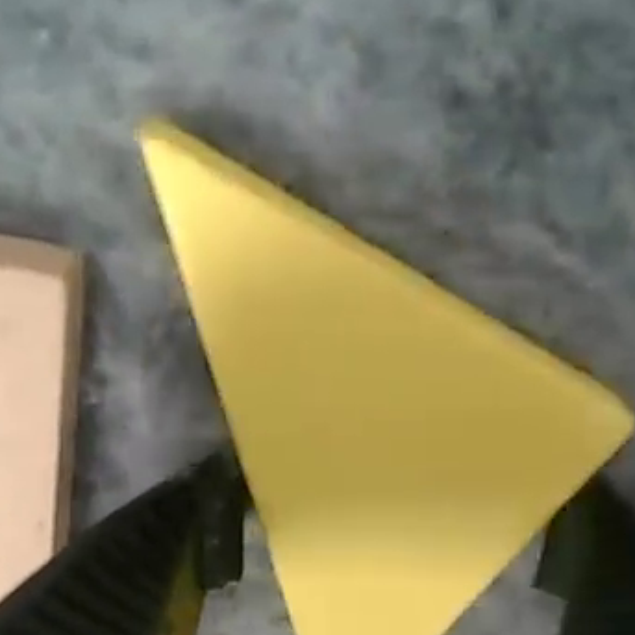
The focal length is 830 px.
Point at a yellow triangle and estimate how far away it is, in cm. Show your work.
Pixel: (410, 435)
Edge pixels: (233, 435), (528, 341)
Span in the image = sqrt((528 - 233)^2 + (435 - 341)^2) = 310 px
True span: about 3.7 cm
Depth = focal length * true span / span in the image = 830 * 3.7 / 310 = 9.9 cm
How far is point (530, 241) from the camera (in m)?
0.10
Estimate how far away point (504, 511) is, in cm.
10.6
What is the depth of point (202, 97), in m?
0.09
